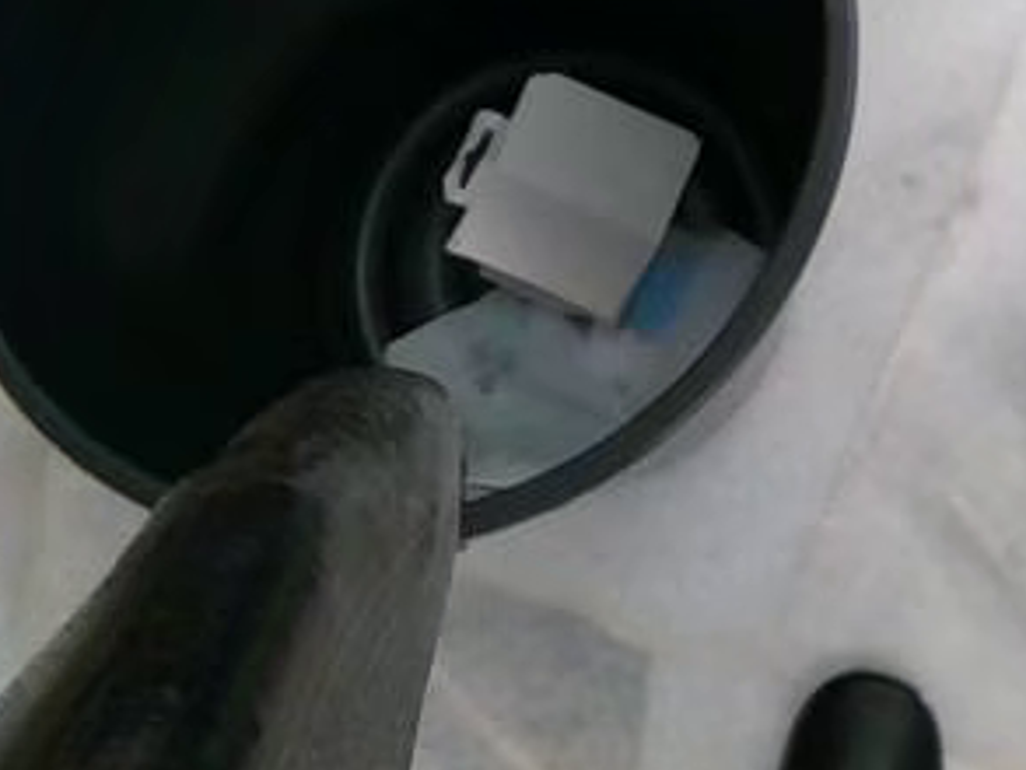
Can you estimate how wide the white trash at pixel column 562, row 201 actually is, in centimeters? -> approximately 10.3 cm
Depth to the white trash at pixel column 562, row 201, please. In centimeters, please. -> approximately 66.8 cm
